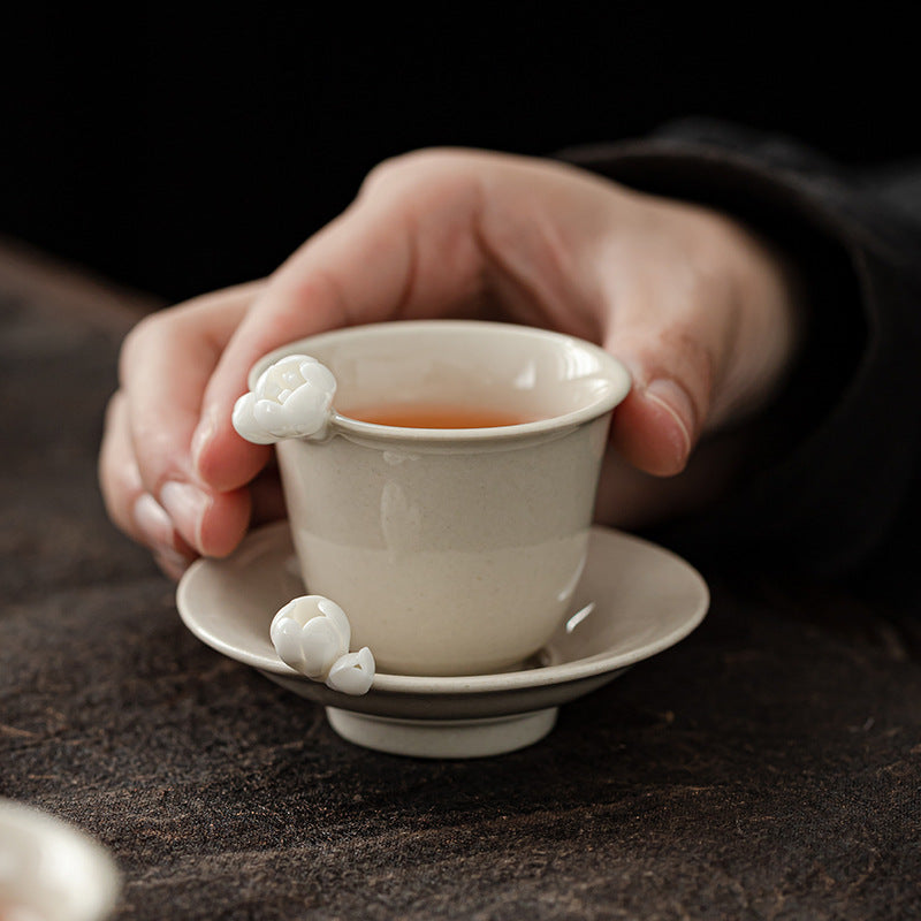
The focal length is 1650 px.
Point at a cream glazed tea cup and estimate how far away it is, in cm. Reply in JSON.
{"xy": [431, 489], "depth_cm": 28.9}
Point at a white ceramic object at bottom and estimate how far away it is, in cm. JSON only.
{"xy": [457, 706], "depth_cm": 28.5}
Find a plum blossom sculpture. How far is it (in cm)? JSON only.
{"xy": [287, 402], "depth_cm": 28.5}
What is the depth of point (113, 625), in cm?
36.3
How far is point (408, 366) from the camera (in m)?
0.34
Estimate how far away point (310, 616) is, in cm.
27.7
